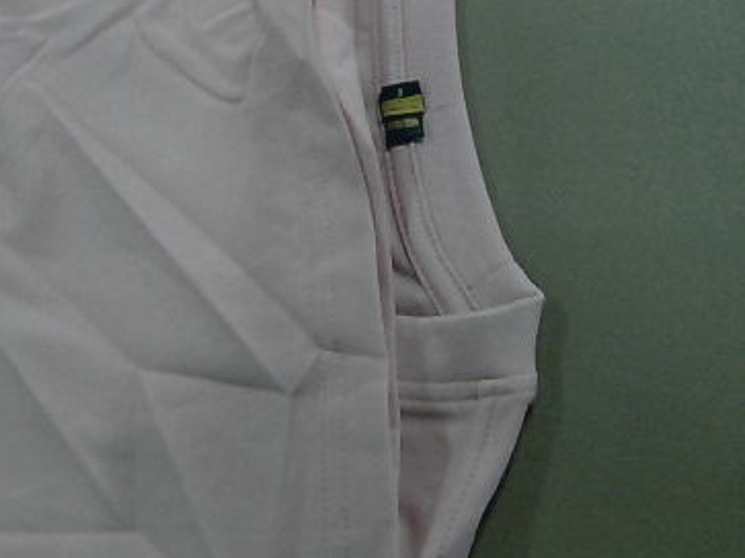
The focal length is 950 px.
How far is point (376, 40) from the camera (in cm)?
27.2
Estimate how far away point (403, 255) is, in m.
0.250
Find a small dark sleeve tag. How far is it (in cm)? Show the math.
Location: (403, 103)
Edge pixels: (397, 85), (409, 141)
Apparent span = sqrt((409 - 397)^2 + (141 - 85)^2) = 57 px
Actual span ≈ 1.7 cm
Depth = focal length * actual span / apparent span = 950 * 1.7 / 57 = 28.3 cm
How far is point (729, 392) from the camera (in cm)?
21.9
